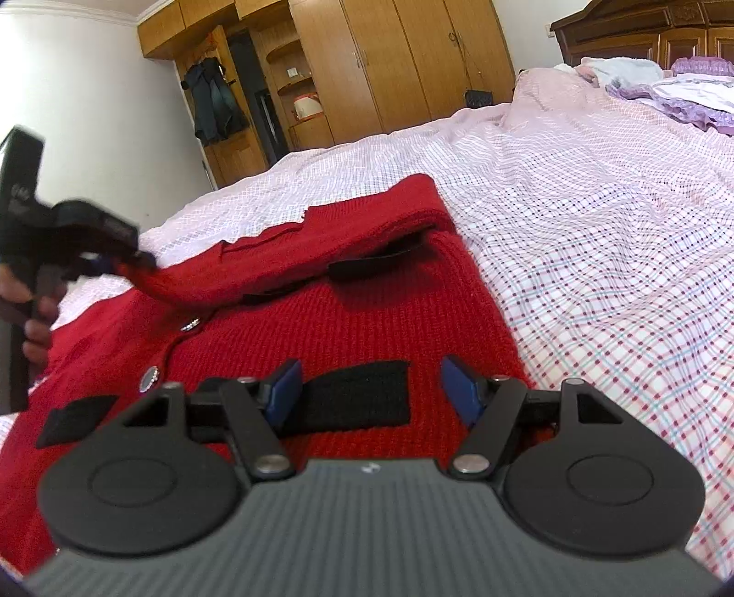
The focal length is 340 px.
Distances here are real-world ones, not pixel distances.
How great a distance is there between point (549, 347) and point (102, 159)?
9.520ft

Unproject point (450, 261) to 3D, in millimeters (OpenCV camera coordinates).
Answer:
(48, -17, 210)

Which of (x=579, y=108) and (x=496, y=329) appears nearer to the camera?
(x=496, y=329)

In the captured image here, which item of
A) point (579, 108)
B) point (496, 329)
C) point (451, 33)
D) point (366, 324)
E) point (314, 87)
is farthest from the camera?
point (314, 87)

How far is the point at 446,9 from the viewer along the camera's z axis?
6.474 feet

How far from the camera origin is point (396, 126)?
2.49 meters

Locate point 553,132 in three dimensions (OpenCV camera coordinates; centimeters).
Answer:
(28.0, -24.4, 44.2)

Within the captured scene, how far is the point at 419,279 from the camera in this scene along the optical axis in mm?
213

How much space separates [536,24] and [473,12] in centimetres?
70.8

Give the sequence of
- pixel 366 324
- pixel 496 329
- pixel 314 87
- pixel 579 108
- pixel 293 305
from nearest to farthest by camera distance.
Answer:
1. pixel 496 329
2. pixel 366 324
3. pixel 293 305
4. pixel 579 108
5. pixel 314 87

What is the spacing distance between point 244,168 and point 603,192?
3.41 m

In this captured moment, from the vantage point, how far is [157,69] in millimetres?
2381

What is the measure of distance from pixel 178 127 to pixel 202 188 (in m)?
0.73

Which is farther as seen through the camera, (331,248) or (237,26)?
(237,26)

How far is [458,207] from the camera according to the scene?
0.31 m

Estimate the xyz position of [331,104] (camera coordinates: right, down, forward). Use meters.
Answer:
(-0.349, -1.497, 2.485)

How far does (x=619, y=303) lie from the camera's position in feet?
0.43

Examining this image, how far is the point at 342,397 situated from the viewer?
133 millimetres

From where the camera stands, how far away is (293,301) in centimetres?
23.8

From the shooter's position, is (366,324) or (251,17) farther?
(251,17)

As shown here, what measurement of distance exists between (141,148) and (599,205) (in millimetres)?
3235

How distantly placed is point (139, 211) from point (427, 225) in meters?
2.87

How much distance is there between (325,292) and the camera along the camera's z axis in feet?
0.78
